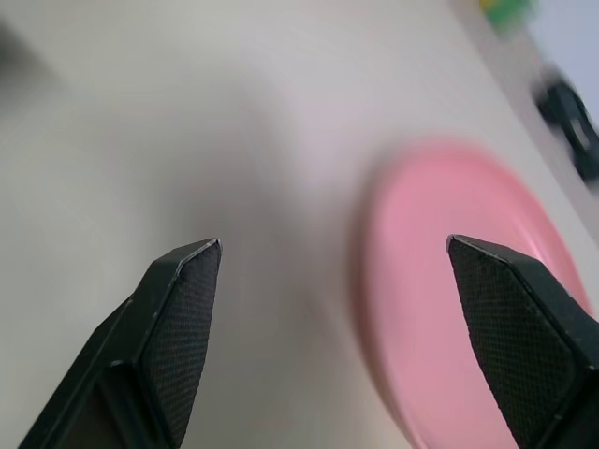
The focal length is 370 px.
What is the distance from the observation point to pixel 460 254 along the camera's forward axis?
9.4 centimetres

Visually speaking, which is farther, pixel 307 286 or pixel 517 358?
pixel 307 286

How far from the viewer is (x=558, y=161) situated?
16.18 inches

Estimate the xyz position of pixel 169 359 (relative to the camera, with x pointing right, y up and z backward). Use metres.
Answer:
(-0.022, -0.024, -0.066)

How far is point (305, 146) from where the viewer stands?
0.604ft

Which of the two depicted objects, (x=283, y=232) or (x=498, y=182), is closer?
(x=283, y=232)

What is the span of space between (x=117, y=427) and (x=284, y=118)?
15.4 cm

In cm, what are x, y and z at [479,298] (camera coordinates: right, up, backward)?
(4.2, -1.7, -8.5)

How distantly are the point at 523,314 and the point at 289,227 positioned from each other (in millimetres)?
104

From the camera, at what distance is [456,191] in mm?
237

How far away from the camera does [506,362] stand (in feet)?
0.242

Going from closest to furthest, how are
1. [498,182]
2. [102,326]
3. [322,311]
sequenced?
[102,326] → [322,311] → [498,182]

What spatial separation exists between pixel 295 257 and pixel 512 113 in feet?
1.130

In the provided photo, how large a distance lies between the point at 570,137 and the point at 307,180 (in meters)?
0.389

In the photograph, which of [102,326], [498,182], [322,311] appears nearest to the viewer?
[102,326]

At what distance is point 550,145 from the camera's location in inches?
16.44

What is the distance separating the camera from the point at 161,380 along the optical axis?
0.205 ft

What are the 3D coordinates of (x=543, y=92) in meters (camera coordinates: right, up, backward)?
(0.286, 0.153, -0.422)

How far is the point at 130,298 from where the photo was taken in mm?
66

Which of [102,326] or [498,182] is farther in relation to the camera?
[498,182]

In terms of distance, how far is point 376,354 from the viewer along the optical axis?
15.7cm

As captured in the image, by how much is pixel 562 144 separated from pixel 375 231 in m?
0.371
